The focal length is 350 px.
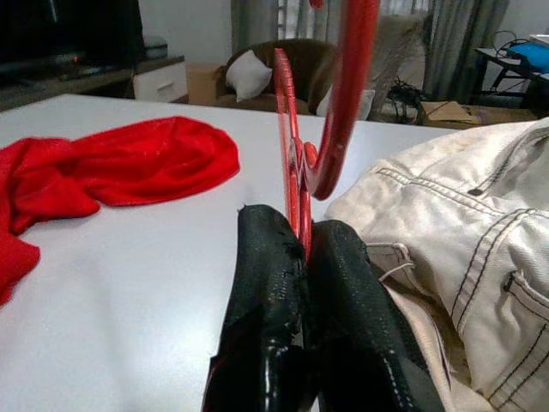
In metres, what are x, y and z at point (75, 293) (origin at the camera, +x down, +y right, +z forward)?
(0.072, -0.165, 0.285)

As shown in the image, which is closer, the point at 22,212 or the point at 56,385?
the point at 56,385

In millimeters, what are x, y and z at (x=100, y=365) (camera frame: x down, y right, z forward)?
(106, -116, 230)

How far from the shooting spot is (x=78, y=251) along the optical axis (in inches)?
13.05

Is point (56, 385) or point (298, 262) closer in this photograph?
point (298, 262)

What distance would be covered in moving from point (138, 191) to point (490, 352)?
14.39 inches

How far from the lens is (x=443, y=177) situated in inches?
9.99

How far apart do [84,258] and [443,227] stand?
0.994 ft

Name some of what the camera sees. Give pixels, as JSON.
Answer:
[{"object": "red hanger", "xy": [292, 154]}]

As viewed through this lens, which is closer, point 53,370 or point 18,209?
point 53,370

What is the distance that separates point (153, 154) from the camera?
0.434 m

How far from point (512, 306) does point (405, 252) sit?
0.058 meters

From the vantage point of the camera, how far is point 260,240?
0.078m

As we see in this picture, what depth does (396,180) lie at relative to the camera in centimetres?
28.7

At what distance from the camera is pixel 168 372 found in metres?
0.226

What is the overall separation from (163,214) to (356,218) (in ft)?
0.727

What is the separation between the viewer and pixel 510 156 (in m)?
0.244

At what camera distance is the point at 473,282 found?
0.179m
